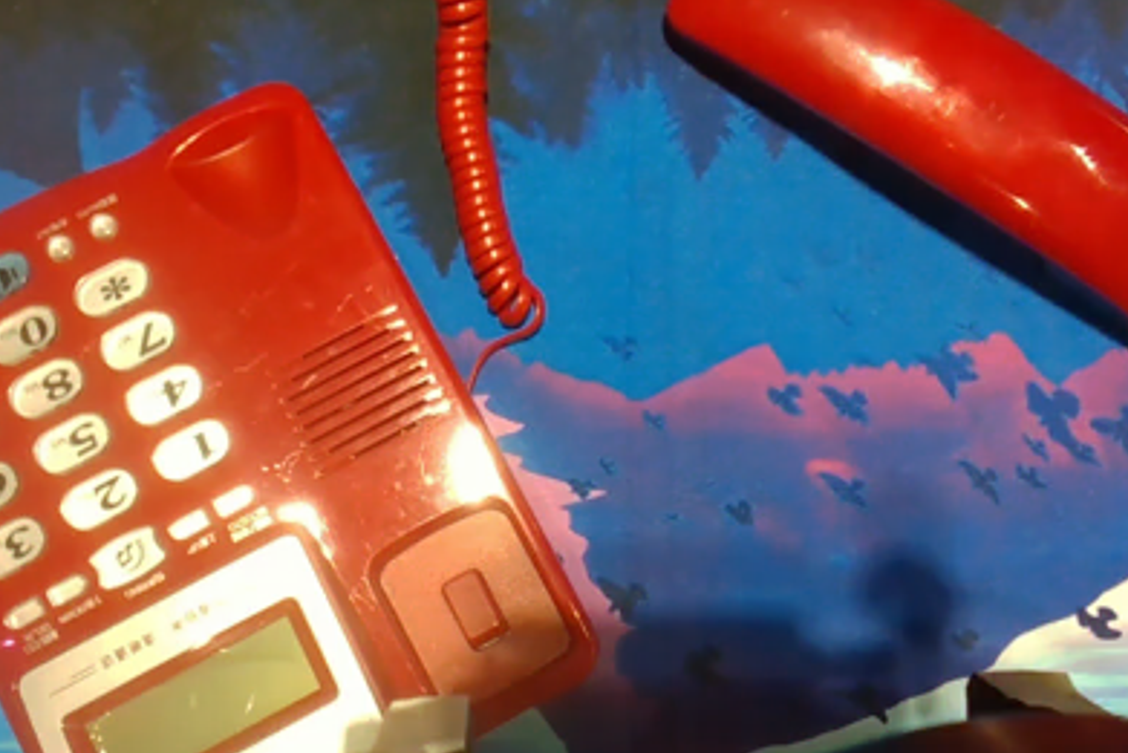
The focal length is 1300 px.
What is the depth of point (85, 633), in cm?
37.9
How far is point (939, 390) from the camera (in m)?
0.425
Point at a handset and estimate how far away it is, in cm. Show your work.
Location: (973, 116)
Endpoints: (911, 208), (1017, 43)
Span in pixels = sqrt((1017 - 911)^2 + (208 - 43)^2) = 196 px
Actual span ≈ 6.0 cm
Distance = focal length * actual span / span in pixels = 1300 * 6.0 / 196 = 39.8 cm
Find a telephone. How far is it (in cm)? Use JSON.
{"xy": [165, 457], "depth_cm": 38.2}
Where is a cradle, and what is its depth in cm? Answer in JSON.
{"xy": [405, 468], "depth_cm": 38.3}
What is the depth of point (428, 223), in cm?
42.5
